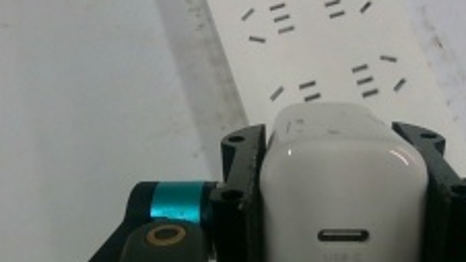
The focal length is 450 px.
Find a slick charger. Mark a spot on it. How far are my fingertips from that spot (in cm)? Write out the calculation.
Where the fingertips would meet: at (327, 213), depth ≈ 11.2 cm
Slick charger: at (337, 250), depth ≈ 9.3 cm
Forward = object depth − fingertip depth = 9.3 − 11.2 = -1.9 cm
Right of the fingertips ≈ 0.0 cm
Down from the fingertips ≈ 0.7 cm
Total distance = √(forward² + right² + down²) = √((-1.9)² + 0.0² + 0.7²) = 2.0 cm
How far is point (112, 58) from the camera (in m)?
0.23
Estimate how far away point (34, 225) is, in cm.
21.4
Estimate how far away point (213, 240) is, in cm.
9.0
